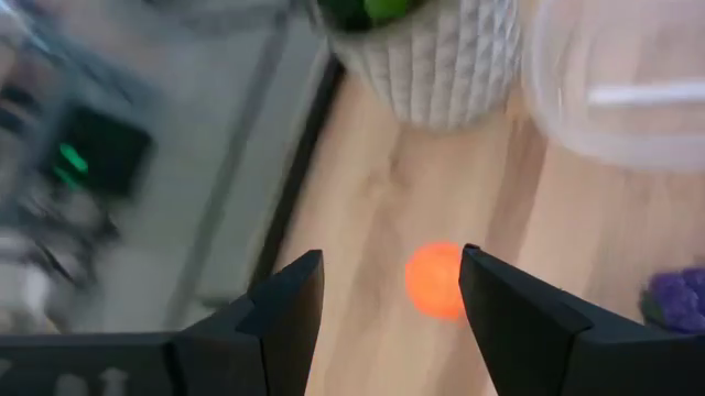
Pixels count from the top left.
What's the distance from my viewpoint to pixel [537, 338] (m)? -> about 0.07 m
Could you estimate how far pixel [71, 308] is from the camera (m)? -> about 2.34 m
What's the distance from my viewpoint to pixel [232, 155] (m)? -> about 2.09 m
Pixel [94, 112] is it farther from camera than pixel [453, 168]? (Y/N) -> Y
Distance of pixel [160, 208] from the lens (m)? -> about 2.37 m
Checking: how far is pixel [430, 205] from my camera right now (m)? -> about 0.31 m
